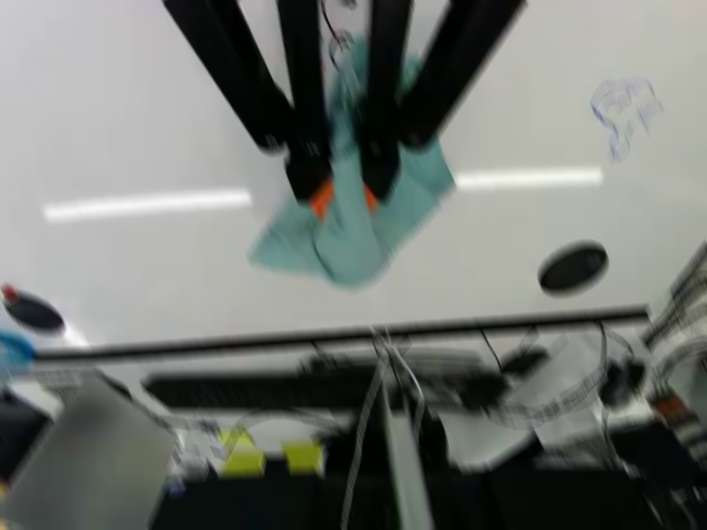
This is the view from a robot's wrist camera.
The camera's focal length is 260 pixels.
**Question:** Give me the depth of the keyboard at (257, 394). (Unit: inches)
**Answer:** Looks like 19.4 inches.

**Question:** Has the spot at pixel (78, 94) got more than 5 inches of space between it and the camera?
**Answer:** yes

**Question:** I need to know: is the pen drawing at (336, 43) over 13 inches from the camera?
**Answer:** no

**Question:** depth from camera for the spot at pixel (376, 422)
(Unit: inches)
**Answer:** Its depth is about 18.0 inches.

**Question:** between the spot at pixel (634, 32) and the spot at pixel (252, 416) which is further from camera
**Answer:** The spot at pixel (252, 416).

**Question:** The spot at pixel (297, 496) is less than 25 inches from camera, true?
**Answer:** yes

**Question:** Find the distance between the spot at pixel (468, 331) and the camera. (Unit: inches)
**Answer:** About 17.5 inches.

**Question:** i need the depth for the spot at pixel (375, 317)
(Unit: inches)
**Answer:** I'd say 16.6 inches.

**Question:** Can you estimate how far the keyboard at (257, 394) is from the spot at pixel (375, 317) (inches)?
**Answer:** Approximately 10.8 inches.

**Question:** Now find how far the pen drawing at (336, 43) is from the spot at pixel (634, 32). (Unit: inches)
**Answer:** My estimate is 10.3 inches.

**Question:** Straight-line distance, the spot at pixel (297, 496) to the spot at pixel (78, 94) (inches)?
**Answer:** I'd say 22.6 inches.

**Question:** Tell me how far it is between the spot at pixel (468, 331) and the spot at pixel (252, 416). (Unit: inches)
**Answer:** ~20.0 inches

